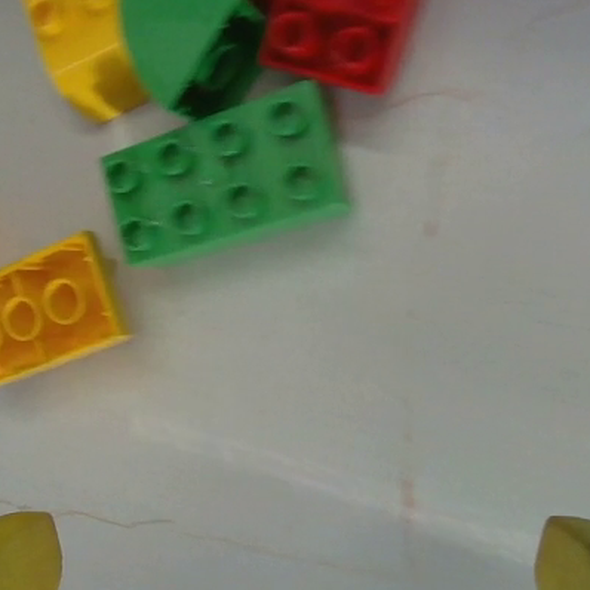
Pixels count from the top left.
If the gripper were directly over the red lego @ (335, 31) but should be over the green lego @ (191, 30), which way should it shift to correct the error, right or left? left
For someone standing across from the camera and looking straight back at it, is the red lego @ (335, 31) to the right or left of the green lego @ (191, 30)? left
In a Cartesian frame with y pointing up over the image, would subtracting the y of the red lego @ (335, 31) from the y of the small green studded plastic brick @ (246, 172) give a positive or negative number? negative
